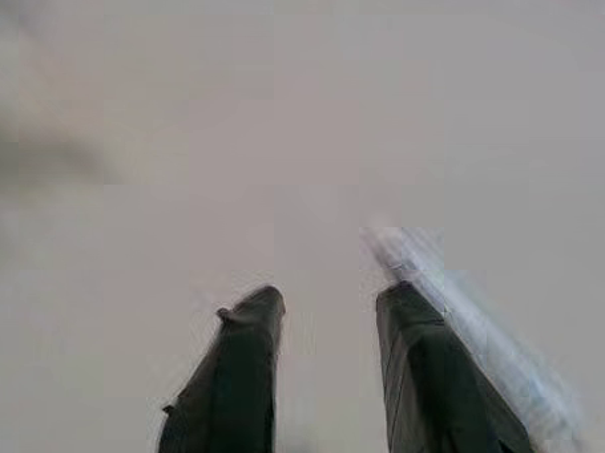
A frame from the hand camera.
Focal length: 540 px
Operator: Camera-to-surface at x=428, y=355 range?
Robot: Depth: 7.6 cm.
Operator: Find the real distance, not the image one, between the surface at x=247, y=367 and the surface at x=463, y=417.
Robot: It comes to 2.9 cm.
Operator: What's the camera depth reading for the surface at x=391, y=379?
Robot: Maybe 8.9 cm.
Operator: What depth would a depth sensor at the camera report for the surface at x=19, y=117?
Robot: I'd say 33.9 cm.
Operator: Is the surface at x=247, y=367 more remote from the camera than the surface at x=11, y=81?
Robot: no
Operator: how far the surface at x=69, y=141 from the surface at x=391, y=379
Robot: It comes to 30.0 cm.
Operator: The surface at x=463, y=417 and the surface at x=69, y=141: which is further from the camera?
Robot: The surface at x=69, y=141 is deeper.
